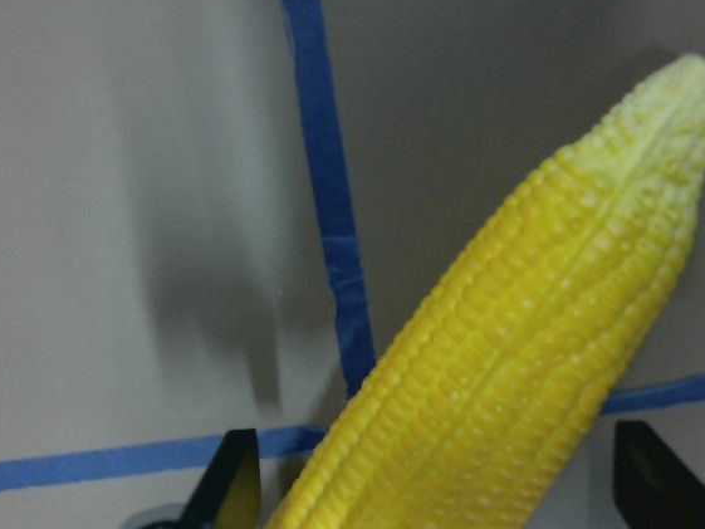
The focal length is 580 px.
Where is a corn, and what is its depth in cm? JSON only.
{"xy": [474, 410], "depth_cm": 12.9}
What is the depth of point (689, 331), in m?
0.172
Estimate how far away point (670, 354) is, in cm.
17.4
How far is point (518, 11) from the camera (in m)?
0.152
